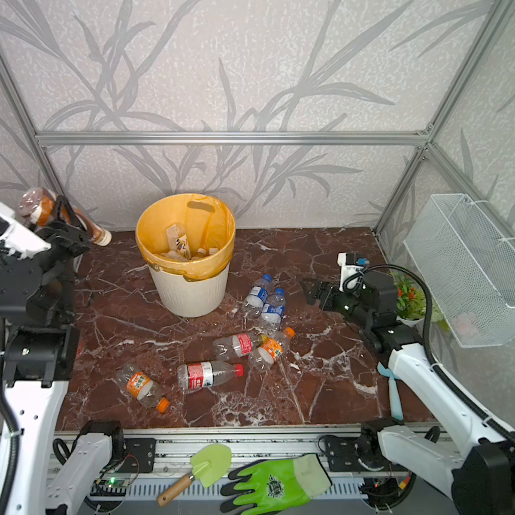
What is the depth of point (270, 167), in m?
1.07
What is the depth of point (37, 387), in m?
0.41
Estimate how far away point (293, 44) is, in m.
0.80
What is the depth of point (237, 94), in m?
0.89
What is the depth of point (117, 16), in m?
0.75
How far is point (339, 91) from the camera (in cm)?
87.9
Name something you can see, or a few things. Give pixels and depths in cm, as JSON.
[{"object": "green garden trowel", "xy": [208, 463], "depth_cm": 73.2}, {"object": "green work glove", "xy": [265, 486], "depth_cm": 69.6}, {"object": "white wire mesh basket", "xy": [495, 303], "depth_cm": 61.9}, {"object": "green circuit board", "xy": [100, 488], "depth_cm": 73.0}]
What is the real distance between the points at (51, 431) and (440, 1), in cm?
115.0
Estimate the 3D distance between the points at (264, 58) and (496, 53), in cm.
54.9
